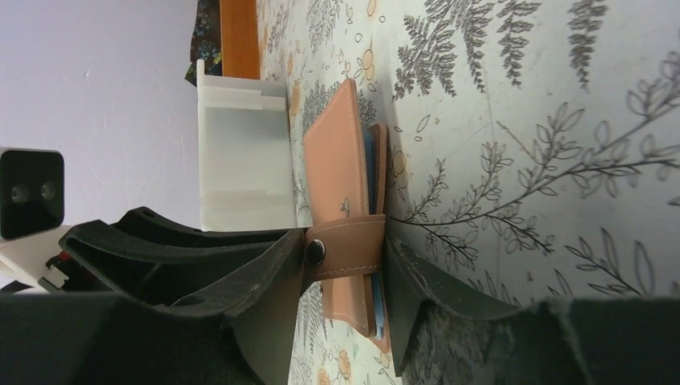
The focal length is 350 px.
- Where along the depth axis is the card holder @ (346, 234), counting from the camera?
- Around 13.4 cm.
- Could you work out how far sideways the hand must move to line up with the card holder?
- Right: 0.2 cm.
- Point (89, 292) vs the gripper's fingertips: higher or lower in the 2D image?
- Lower.
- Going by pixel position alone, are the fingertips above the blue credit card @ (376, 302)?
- Yes.
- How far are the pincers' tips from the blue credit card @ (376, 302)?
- Around 3.0 cm.
